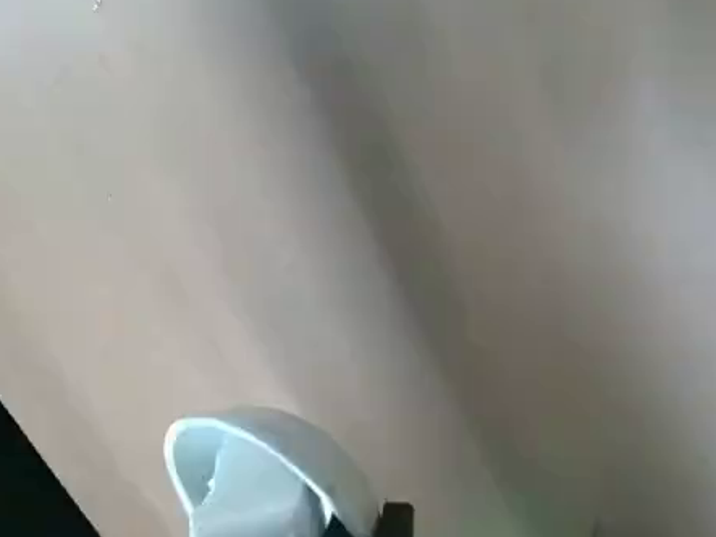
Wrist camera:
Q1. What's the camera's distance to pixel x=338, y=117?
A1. Its depth is about 32.8 cm.

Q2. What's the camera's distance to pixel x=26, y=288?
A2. Its depth is about 70.7 cm.

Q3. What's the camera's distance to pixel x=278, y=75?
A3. Its depth is about 34.2 cm.

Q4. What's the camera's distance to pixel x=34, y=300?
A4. Its depth is about 71.0 cm.

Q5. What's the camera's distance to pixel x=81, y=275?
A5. Its depth is about 60.5 cm.

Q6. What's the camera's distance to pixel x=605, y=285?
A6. Its depth is about 27.5 cm.

